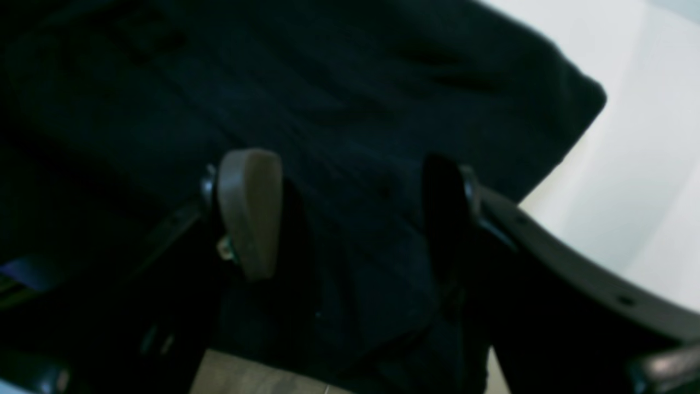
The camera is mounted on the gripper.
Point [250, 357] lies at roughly 13.0 centimetres from the camera.
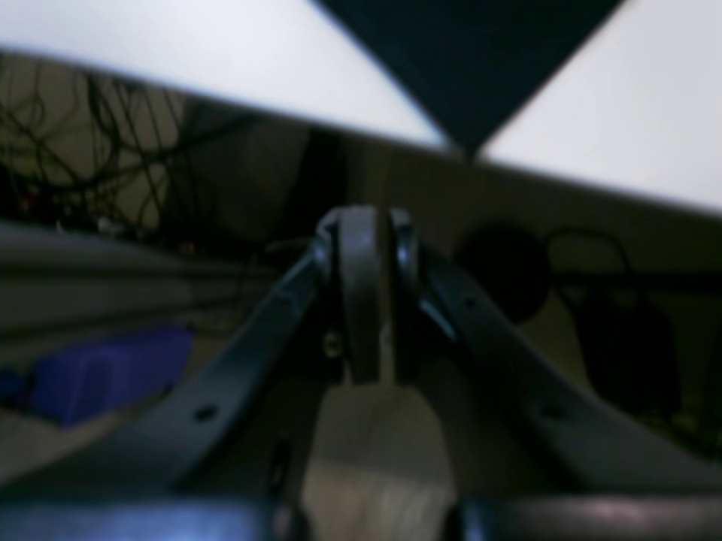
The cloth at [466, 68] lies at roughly 20.2 centimetres from the camera.
